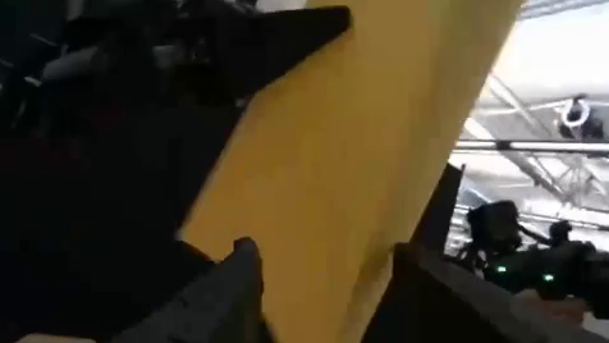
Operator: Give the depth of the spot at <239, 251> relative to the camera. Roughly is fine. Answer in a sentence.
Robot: I'd estimate 0.10 m.
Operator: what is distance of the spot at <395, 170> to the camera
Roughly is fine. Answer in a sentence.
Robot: I'd estimate 0.13 m.
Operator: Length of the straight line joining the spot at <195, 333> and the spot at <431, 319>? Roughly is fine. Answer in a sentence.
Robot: It comes to 0.05 m.
